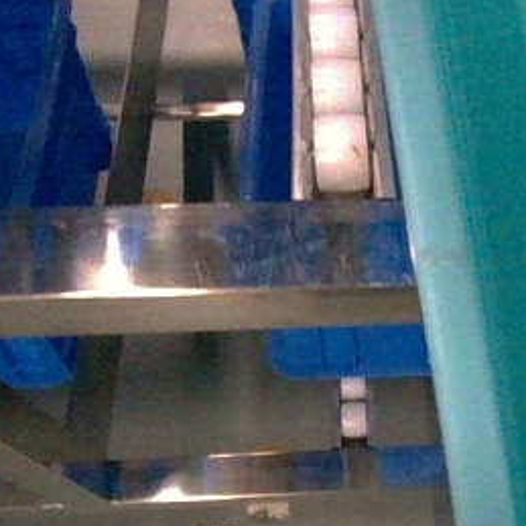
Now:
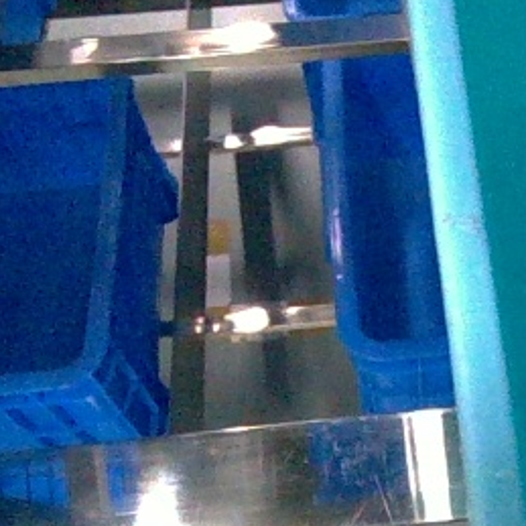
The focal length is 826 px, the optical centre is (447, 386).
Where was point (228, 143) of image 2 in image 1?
[174, 111]
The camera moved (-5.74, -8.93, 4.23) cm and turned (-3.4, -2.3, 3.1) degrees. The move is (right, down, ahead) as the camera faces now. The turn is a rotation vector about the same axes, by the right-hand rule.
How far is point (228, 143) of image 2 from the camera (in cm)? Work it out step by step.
In image 1: (174, 111)
Lens distortion: small
With the camera's turn undone = (174, 111) rotated by (3.4, 2.3, -3.1) degrees = (189, 74)
Disparity in y = 74 - 143 = -69 px
Pixels from centre = 74 - 386 = -312 px
Depth = (focal length × move down - pixels from centre × move ahead) / disparity = (826 × (-8.93) - (-312) × 4.23) / (-69) = (-7376.18 - (-1319.76)) / (-69) = -6056.42 / (-69) = 87.8 cm
